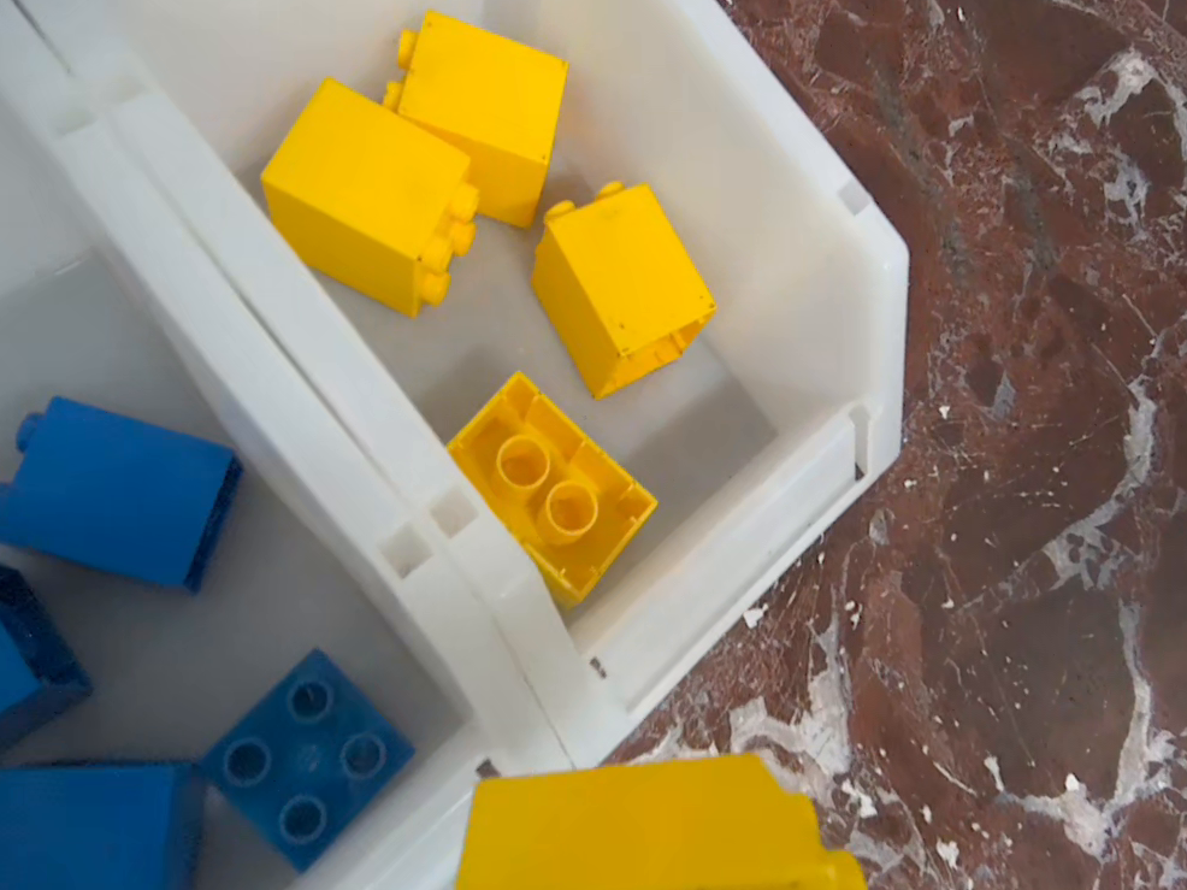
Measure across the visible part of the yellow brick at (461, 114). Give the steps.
Physical size: about 4.4 cm
Edges: (387, 90), (553, 145)
Size in the image = sqrt((553 - 387)^2 + (145 - 90)^2) = 175 px
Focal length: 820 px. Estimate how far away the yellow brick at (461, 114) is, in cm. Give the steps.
Distance from the camera = focal length * physical size / size in the image = 820 * 4.4 / 175 = 20.6 cm
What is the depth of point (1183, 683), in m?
0.282
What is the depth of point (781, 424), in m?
0.248
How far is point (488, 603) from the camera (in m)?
0.140
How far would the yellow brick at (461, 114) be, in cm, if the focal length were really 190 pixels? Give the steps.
Distance from the camera = focal length * physical size / size in the image = 190 * 4.4 / 175 = 4.8 cm
